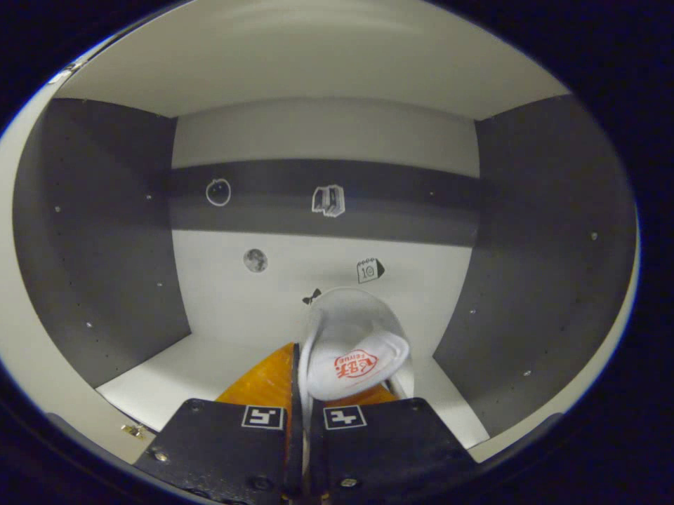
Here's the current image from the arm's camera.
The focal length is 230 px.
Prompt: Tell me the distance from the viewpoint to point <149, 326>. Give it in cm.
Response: 24.2 centimetres

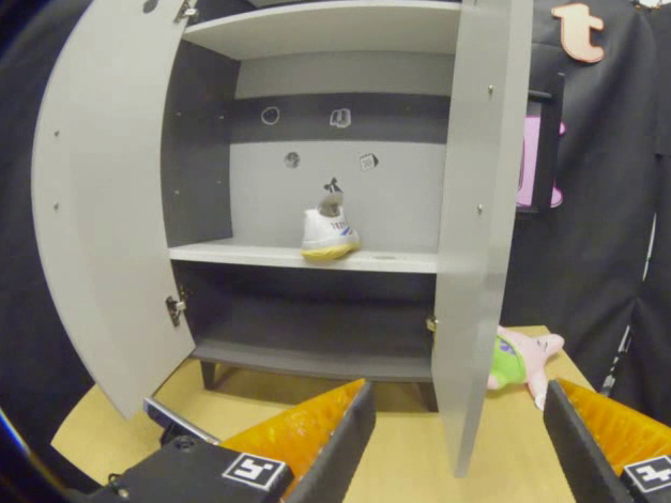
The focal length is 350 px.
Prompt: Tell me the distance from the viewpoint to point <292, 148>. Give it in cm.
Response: 75.1 centimetres

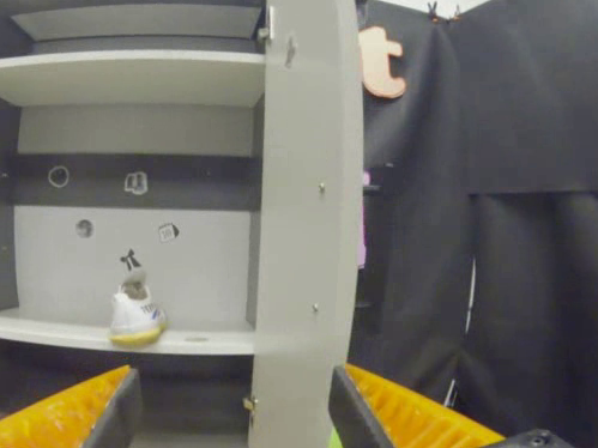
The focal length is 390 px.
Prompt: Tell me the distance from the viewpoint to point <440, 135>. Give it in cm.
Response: 111.8 centimetres

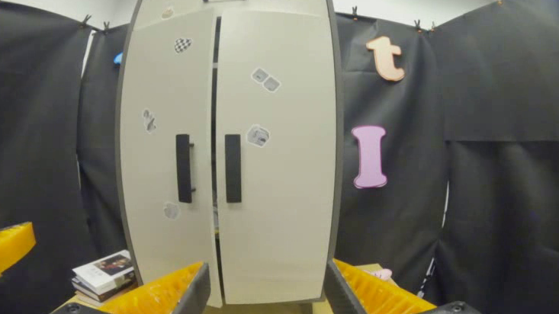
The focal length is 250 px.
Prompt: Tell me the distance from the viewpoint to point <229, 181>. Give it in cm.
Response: 44.1 centimetres

